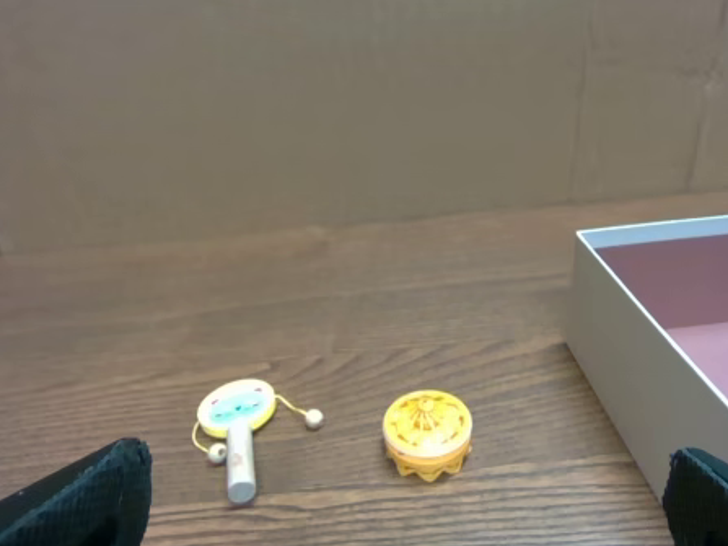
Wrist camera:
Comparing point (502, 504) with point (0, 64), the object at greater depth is point (0, 64).
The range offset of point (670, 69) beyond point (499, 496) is 25.9 cm.
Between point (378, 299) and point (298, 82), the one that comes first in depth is point (378, 299).
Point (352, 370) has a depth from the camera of 38.7 cm.
